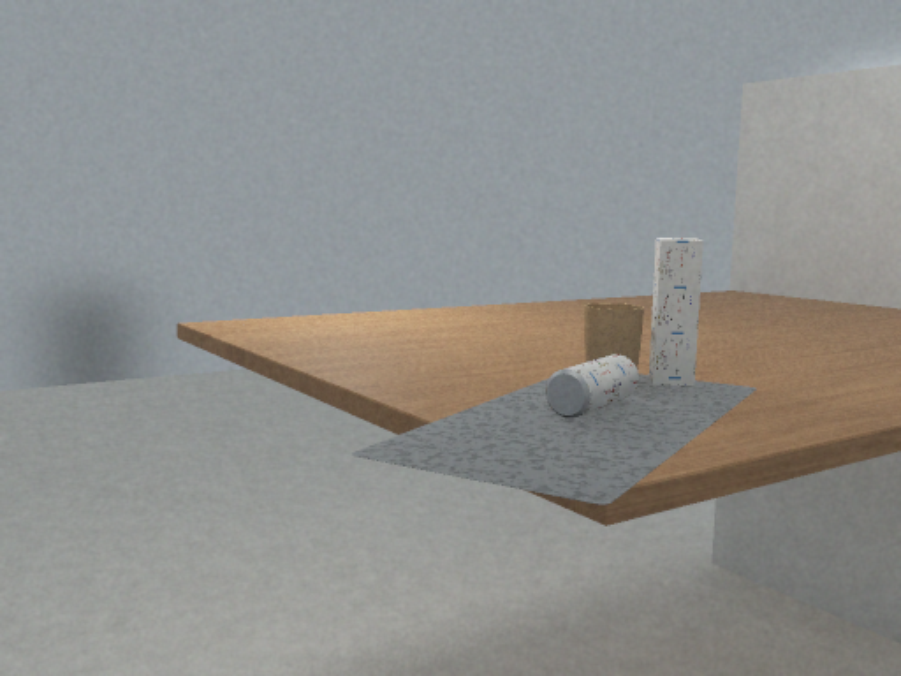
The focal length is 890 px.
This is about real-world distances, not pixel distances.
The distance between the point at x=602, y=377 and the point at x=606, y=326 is 16.3 cm.
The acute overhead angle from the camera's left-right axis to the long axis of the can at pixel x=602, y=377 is 54°.
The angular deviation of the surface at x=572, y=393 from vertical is 0°.
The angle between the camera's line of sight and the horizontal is 9°.
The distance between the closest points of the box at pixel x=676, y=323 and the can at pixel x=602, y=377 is 10.3 cm.
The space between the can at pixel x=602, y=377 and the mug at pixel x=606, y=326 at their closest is 5.9 cm.
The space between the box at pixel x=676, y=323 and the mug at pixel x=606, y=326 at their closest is 1.5 cm.
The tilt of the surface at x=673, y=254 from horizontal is 90°.
